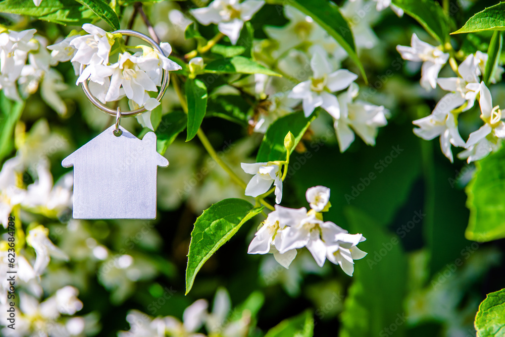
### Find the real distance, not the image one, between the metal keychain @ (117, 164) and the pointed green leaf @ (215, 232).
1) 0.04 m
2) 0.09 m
1)

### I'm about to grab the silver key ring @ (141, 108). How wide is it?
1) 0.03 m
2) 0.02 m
1)

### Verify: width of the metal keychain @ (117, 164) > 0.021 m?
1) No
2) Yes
2)

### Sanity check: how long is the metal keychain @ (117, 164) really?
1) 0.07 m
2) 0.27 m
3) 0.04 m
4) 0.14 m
1)

